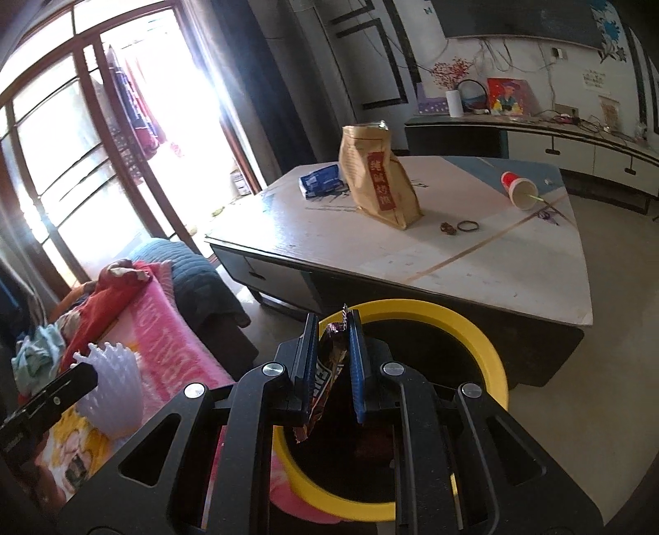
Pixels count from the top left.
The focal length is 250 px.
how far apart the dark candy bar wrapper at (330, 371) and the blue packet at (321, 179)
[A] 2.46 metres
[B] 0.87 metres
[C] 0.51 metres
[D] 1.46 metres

B

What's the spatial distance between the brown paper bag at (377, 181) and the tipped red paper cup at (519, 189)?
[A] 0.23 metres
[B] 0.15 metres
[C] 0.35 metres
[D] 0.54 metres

C

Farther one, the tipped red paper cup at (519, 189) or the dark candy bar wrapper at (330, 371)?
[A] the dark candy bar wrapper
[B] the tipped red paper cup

B

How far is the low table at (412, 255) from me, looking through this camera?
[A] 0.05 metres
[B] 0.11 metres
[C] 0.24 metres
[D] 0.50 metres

D

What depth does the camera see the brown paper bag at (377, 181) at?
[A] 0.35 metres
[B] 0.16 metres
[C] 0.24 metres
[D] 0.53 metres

D

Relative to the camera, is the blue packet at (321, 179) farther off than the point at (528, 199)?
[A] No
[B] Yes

B

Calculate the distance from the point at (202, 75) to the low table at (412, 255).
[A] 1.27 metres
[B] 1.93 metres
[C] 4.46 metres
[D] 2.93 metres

B

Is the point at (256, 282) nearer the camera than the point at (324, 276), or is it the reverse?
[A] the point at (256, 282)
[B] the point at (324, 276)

B

